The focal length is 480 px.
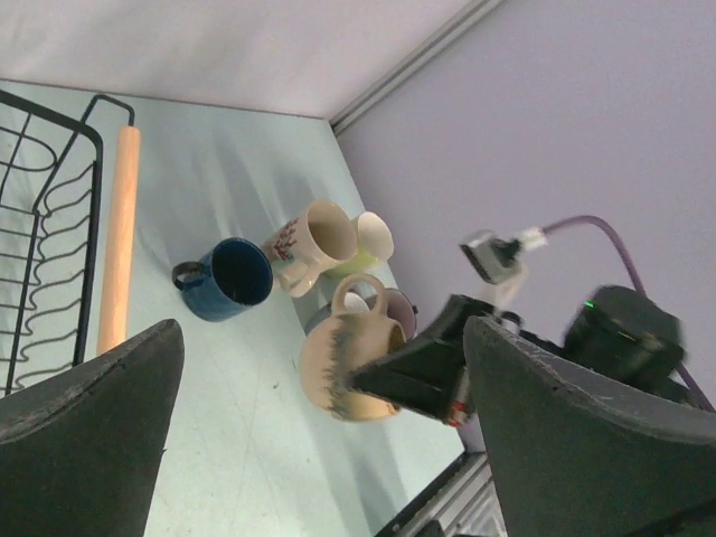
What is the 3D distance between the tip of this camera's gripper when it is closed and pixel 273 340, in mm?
555

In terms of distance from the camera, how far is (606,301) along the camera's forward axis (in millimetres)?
367

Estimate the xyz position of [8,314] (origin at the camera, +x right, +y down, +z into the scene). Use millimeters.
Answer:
(-349, 46, 454)

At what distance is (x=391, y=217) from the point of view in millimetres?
996

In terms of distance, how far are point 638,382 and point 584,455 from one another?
0.319m

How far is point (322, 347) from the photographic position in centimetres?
43.1

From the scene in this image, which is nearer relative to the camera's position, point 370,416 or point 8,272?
point 370,416

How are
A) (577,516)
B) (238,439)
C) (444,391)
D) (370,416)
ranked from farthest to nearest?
(238,439)
(370,416)
(444,391)
(577,516)

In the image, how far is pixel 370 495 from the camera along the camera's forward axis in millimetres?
710

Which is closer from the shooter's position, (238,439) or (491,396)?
(491,396)

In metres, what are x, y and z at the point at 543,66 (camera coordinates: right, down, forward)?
(0.294, -0.322, 0.783)

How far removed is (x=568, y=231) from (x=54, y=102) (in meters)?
0.766

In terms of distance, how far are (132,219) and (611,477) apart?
38.0cm

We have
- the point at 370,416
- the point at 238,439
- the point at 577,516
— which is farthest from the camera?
the point at 238,439

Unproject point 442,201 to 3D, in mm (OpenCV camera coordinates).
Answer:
(158, -126, 923)

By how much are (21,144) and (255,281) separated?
12.30 inches

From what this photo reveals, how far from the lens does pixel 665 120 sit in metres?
0.701

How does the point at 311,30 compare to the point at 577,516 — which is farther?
the point at 311,30

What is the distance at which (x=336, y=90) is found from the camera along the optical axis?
901mm

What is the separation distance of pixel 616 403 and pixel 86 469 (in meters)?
0.096

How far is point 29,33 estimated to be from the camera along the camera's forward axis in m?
0.494

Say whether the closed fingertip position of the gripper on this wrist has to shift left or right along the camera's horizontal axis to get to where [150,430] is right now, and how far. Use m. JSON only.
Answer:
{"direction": "left", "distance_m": 0.041}

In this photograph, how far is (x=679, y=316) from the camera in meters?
0.724

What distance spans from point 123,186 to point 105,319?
0.114 metres

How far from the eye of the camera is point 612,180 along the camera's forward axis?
750mm

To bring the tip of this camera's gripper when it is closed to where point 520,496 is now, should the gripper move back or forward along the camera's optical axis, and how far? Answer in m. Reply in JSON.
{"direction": "back", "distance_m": 0.041}

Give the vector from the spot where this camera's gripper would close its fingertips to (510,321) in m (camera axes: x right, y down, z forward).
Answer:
(0.137, 0.026, 0.257)
